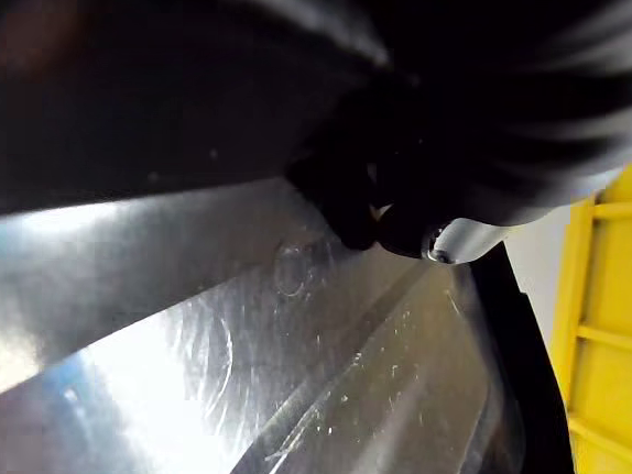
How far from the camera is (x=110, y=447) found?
0.056 meters

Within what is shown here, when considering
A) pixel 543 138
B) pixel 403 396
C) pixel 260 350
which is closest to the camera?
pixel 543 138

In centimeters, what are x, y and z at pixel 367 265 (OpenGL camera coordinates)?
(1.7, -1.0, -11.2)

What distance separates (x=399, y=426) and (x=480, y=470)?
0.057 metres

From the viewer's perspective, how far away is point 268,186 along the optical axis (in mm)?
84

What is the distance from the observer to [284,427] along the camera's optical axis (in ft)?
0.257

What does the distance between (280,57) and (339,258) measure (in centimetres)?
5.7

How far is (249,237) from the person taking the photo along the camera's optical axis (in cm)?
7.8

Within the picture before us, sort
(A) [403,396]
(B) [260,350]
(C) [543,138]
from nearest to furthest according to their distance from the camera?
(C) [543,138]
(B) [260,350]
(A) [403,396]

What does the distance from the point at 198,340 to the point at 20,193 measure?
0.038 metres

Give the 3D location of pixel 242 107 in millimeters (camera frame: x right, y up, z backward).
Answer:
(-16, 28, -73)

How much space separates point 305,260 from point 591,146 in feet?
0.213

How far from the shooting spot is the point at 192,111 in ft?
0.219

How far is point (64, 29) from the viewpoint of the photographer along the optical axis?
50 mm

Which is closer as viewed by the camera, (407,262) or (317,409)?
(317,409)

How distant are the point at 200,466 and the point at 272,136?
0.241 feet

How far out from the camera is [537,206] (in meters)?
0.067

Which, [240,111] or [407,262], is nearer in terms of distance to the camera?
[240,111]

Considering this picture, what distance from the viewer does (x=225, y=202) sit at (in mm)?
75

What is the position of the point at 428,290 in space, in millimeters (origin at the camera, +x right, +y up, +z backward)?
(45, -22, -130)

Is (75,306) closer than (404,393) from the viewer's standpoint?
Yes

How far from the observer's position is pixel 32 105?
2.08 inches
